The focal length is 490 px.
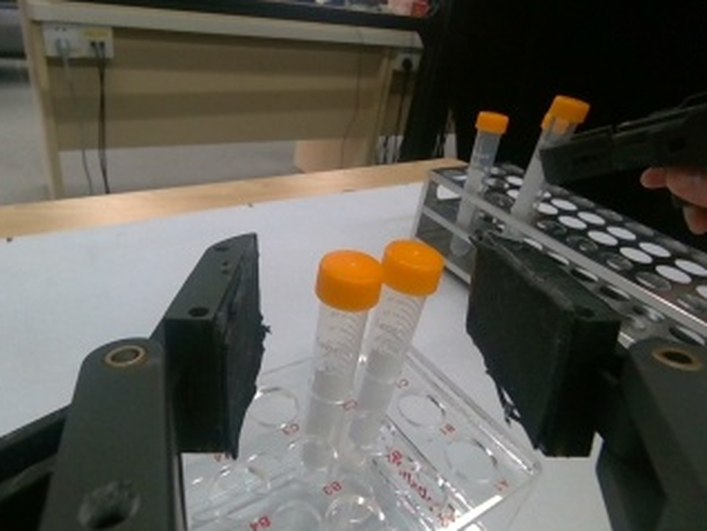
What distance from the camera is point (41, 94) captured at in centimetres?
127.4

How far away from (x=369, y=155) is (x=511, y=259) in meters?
1.898

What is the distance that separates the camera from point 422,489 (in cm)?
15.0

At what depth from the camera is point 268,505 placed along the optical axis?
5.33 inches

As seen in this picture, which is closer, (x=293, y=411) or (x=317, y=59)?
(x=293, y=411)

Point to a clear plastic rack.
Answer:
[422, 442]

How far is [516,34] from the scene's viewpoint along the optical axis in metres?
1.325

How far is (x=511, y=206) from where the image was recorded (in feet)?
1.191

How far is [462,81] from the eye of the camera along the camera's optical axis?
4.965 feet

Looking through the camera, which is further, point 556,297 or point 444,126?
point 444,126

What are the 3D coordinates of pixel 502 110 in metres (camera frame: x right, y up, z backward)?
(0.422, 0.442, -1.411)

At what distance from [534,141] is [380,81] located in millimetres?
692

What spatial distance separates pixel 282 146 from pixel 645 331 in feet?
8.616

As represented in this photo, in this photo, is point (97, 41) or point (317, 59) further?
point (317, 59)

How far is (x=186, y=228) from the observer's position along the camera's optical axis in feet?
1.305

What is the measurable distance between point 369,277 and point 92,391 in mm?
98

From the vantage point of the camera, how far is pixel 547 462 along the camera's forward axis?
0.841 feet

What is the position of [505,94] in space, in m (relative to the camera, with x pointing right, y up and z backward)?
(0.424, 0.481, -1.395)
